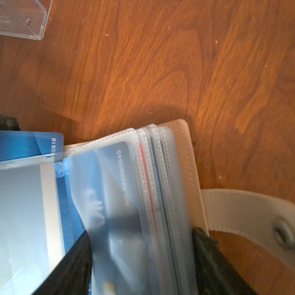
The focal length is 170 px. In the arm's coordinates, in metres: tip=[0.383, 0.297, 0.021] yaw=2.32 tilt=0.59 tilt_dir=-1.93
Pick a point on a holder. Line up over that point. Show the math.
Holder: at (186, 153)
Going straight down, the gripper lands at: (144, 239)
Gap right in the picture ≈ 0.022 m
Gap up in the picture ≈ 0.046 m
Picture right, in the arm's axes = (cos(yaw), sin(yaw)) = (cos(2.32), sin(2.32)) = (-0.681, 0.732)
Picture up, in the arm's axes = (-sin(yaw), cos(yaw)) = (-0.732, -0.681)
Move = gap right * picture right + gap up * picture up = 0.022 * (-0.681, 0.732) + 0.046 * (-0.732, -0.681) = (-0.049, -0.015) m
Goal = tip + move = (0.383, 0.297) + (-0.049, -0.015) = (0.334, 0.282) m
Length of the move = sqrt((-0.049)^2 + (-0.015)^2) = 0.051 m
Lined up before the move (within 0.02 m)? 0.051 >= 0.02, so no
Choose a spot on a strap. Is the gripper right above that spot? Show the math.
Strap: at (260, 216)
Going straight down, the gripper lands at: (144, 239)
Gap right in the picture ≈ 0.060 m
Gap up in the picture ≈ 0.016 m
Picture right, in the arm's axes = (cos(yaw), sin(yaw)) = (cos(2.32), sin(2.32)) = (-0.681, 0.732)
Picture up, in the arm's axes = (-sin(yaw), cos(yaw)) = (-0.732, -0.681)
Move = gap right * picture right + gap up * picture up = 0.060 * (-0.681, 0.732) + 0.016 * (-0.732, -0.681) = (-0.053, 0.033) m
Goal = tip + move = (0.383, 0.297) + (-0.053, 0.033) = (0.330, 0.330) m
Length of the move = sqrt((-0.053)^2 + 0.033^2) = 0.062 m
Lined up (within 0.02 m)? 0.062 >= 0.02, so no
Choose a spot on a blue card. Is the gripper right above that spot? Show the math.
Blue card: at (26, 145)
Going straight down, the gripper lands at: (144, 239)
Gap right in the picture ≈ -0.073 m
Gap up in the picture ≈ 0.050 m
Picture right, in the arm's axes = (cos(yaw), sin(yaw)) = (cos(2.32), sin(2.32)) = (-0.681, 0.732)
Picture up, in the arm's axes = (-sin(yaw), cos(yaw)) = (-0.732, -0.681)
Move = gap right * picture right + gap up * picture up = -0.073 * (-0.681, 0.732) + 0.050 * (-0.732, -0.681) = (0.013, -0.087) m
Goal = tip + move = (0.383, 0.297) + (0.013, -0.087) = (0.396, 0.210) m
Length of the move = sqrt(0.013^2 + (-0.087)^2) = 0.088 m
Lined up (within 0.02 m)? 0.088 >= 0.02, so no
